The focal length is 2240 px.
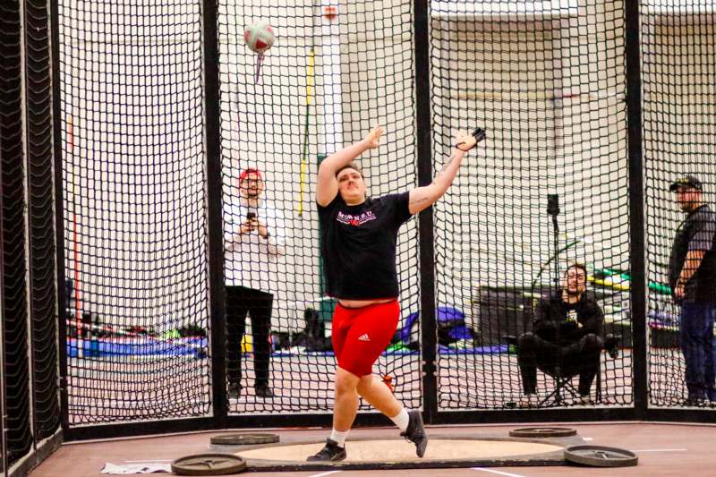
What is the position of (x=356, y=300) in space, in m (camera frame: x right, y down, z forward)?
(-0.01, 0.35, 12.71)

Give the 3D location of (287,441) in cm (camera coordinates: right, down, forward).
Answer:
(-46, 133, 1464)

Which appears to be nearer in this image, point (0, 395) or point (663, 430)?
point (0, 395)

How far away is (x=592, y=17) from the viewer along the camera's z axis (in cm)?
2912

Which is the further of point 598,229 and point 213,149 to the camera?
point 598,229

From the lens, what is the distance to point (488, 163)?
2997 cm

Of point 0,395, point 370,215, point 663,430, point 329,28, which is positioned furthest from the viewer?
point 329,28

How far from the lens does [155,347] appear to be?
25469 millimetres

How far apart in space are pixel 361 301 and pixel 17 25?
2504 millimetres

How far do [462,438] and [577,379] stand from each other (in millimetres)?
7082

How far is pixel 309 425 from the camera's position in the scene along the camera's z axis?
1583 cm

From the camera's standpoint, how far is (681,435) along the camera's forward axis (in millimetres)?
14891

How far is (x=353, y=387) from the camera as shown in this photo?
1266 cm

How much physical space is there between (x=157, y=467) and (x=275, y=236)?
14.7 ft

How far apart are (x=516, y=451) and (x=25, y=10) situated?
155 inches

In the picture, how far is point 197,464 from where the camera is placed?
12.5m

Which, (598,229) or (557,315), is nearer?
(557,315)

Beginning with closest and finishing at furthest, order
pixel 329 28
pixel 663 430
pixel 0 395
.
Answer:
pixel 0 395, pixel 663 430, pixel 329 28

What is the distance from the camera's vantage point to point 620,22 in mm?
27109

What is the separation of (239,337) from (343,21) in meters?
10.6

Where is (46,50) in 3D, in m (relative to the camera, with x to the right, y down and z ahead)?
(-2.06, -1.24, 14.79)

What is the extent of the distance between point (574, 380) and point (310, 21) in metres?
8.39

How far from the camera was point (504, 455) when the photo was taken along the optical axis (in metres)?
13.1
